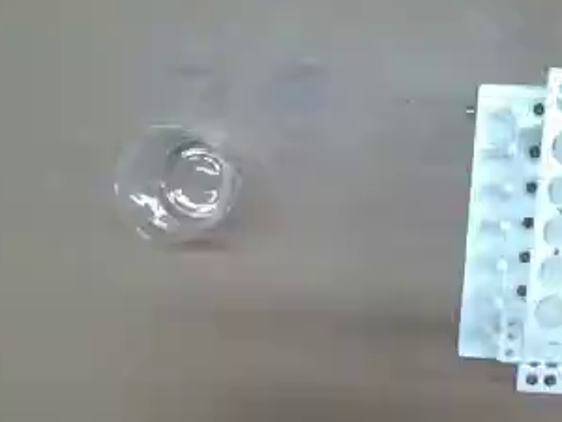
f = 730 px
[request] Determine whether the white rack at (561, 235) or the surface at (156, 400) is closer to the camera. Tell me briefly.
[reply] The white rack at (561, 235) is closer to the camera.
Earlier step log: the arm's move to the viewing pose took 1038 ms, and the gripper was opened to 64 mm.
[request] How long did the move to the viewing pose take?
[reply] 1038 ms
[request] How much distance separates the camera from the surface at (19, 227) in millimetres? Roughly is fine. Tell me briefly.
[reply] Roughly 606 mm from the viewpoint.
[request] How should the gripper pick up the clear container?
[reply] Close slowly around its sides with light force, since it may be fragile or slippery.
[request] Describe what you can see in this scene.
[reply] A clear, round, see-through container sits on a plain brownish-grey surface. At the right edge, a white rack with round holes is partly cut off by the frame. The rest of the surface is mostly empty, and the picture is a little blurry.
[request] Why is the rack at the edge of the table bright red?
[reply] It isn't red; it's white.
